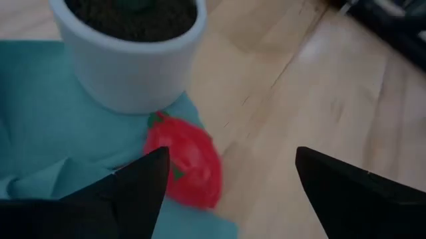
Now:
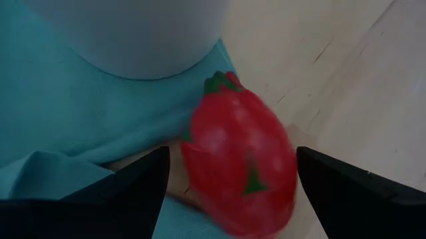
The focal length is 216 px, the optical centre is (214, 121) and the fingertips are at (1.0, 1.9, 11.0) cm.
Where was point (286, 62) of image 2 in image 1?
[227, 104]
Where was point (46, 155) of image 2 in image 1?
[75, 160]
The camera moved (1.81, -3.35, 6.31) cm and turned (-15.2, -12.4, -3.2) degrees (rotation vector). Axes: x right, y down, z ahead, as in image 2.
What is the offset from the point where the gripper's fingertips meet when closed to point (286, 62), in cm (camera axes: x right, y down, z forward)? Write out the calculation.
Same point in image 1: (227, 104)
Lens distortion: small
Corrected for the turn = (227, 104) rotated by (15.2, 12.4, 3.2) degrees = (281, 44)
Shift in y = 44 - 62 = -18 px
Pixels from centre = 44 - 121 = -77 px
Depth = (focal length · move down - pixels from centre · move ahead) / shift = (216 · (-3.35) - (-77) · 6.31) / (-18) = (-723.6 - (-485.87)) / (-18) = -237.73 / (-18) = 13.2 cm
Right of the camera = (x - centre x) · depth / focal length = (286 - 214) · 13.2 / 216 = 4.4 cm
Down from the camera = (y - centre y) · depth / focal length = (62 - 121) · 13.2 / 216 = -3.6 cm
Offset = (right, down, depth) - fingertips = (4.4, -3.6, 13.2) - (1.0, 1.9, 11.0) = (3.4, -5.5, 2.2) cm
If I closed now, would that point be between the fingertips? no
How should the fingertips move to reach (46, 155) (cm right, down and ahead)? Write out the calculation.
Same point in image 1: (75, 160)
Lens distortion: small
Corrected for the turn = (75, 160) rotated by (15.2, 12.4, 3.2) degrees = (134, 95)
Shift in x = 134 - 46 = 88 px
Pixels from centre = 134 - 214 = -80 px
Depth = (focal length · move right - pixels from centre · move ahead) / shift = (216 · 1.81 - (-80) · 6.31) / 88 = (390.96 - (-504.8)) / 88 = 895.76 / 88 = 10.2 cm
Right of the camera ≈ -8.1 cm
Down from the camera ≈ 1.6 cm
Offset = (right, down, depth) - fingertips = (-8.1, 1.6, 10.2) - (1.0, 1.9, 11.0) = (-9.1, -0.3, -0.8) cm
If I closed now, would that point be between the fingertips? no
